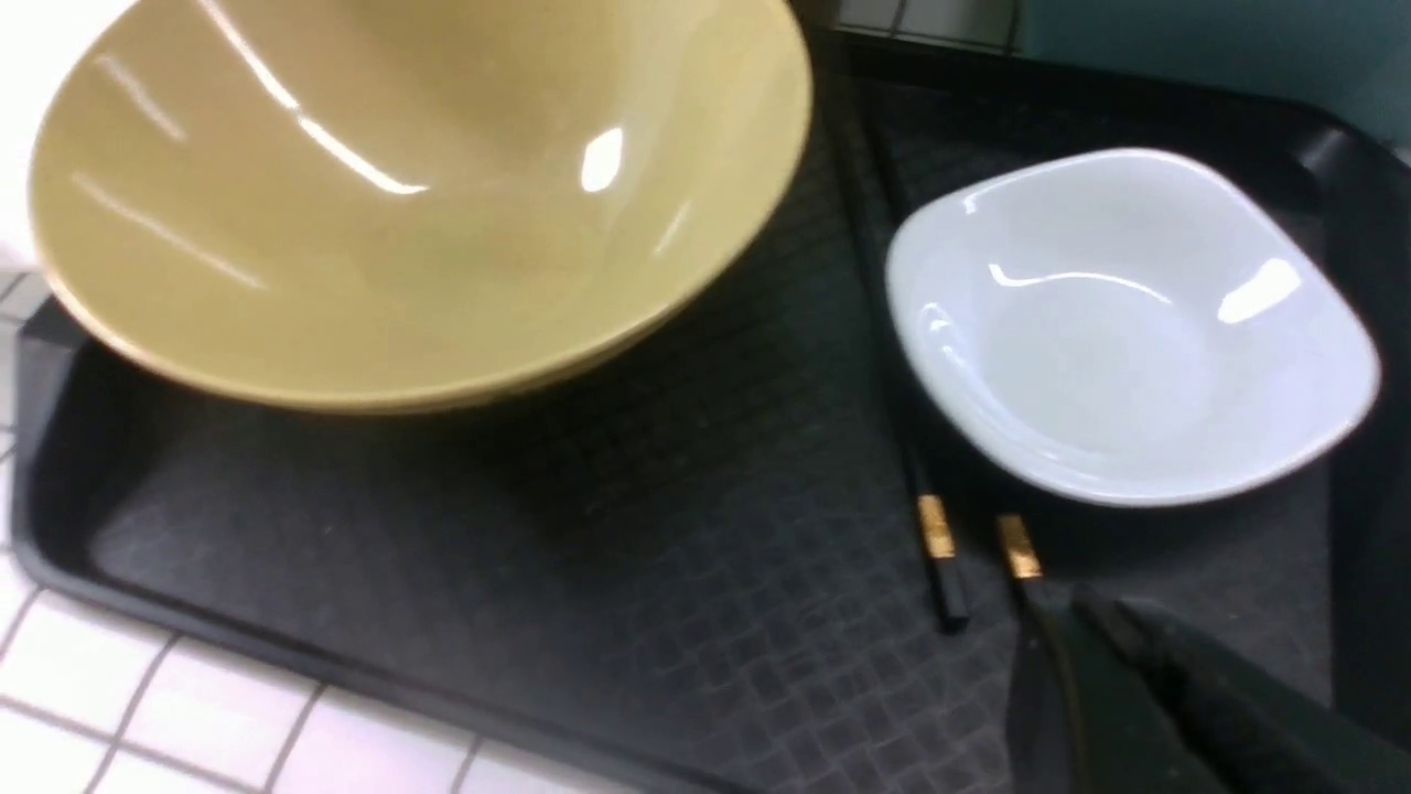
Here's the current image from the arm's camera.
The horizontal direction the dish at pixel 1139,349 must move in the image to reach the tray at pixel 595,566 is left.
the on-screen vertical direction for getting the dish at pixel 1139,349 to the tray at pixel 595,566 is down
